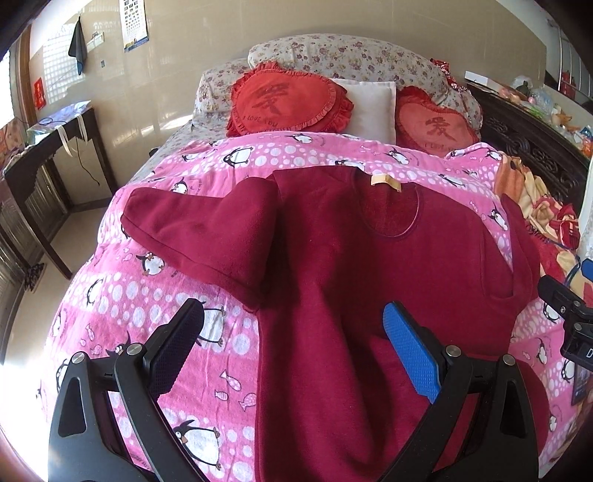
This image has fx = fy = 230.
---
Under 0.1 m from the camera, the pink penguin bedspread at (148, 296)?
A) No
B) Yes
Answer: A)
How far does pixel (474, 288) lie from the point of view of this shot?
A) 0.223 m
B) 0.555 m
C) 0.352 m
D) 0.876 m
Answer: A)
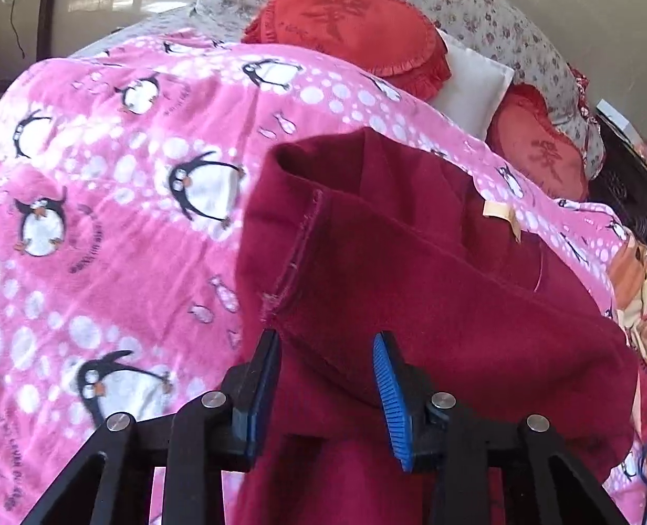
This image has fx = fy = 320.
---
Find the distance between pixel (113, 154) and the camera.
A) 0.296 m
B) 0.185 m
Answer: B)
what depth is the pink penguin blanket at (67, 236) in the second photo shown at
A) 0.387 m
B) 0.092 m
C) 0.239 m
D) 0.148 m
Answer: D)
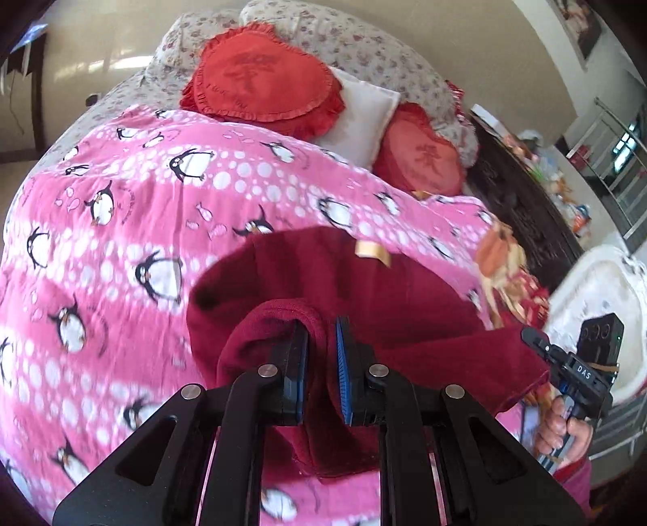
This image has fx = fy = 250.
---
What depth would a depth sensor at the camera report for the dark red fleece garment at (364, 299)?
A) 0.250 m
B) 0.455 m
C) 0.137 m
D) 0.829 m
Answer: A)
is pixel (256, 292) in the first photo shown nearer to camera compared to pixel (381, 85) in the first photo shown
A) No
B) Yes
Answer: B)
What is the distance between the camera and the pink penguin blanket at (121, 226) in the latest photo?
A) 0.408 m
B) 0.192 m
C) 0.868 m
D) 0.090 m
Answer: B)
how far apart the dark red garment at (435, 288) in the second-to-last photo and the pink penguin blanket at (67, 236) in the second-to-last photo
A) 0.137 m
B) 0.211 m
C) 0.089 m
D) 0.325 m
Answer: B)
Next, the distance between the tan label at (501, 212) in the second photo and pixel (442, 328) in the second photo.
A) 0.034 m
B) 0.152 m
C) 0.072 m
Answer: B)
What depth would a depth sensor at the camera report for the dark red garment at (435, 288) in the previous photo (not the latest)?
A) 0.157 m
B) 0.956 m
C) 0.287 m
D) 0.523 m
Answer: A)
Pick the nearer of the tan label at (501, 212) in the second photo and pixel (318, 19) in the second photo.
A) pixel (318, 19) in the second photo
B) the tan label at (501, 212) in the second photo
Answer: B)
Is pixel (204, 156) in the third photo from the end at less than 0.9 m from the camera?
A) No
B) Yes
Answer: B)
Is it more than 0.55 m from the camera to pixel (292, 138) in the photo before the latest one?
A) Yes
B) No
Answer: B)
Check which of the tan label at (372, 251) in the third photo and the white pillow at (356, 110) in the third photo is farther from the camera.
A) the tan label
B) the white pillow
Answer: B)
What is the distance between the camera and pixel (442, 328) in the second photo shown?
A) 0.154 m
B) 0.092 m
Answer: A)
